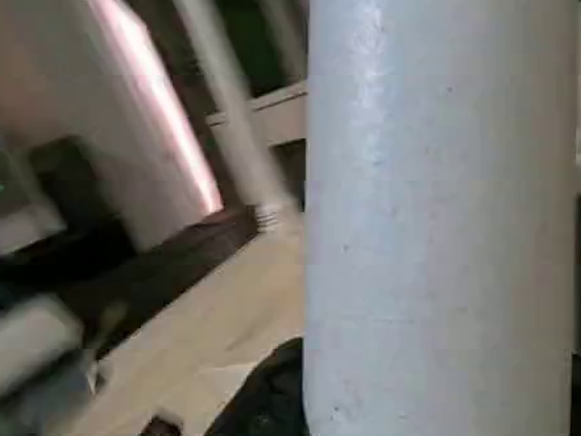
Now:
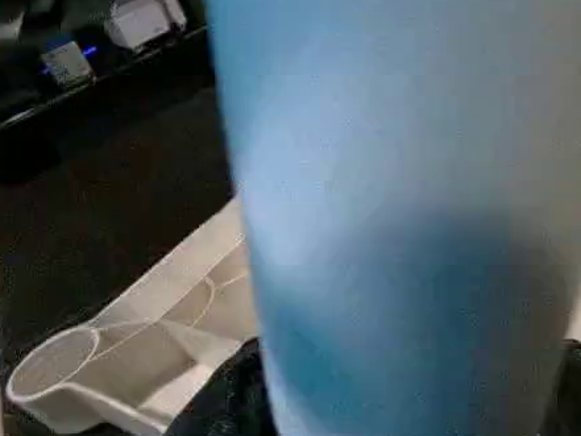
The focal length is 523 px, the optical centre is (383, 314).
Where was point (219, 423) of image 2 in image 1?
on the gripper
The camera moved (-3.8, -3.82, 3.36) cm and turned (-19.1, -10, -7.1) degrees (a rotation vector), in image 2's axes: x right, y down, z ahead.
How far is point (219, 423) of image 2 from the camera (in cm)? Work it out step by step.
Match in image 1: it moves with the camera, so can't triangulate
Depth ≈ 7.0 cm
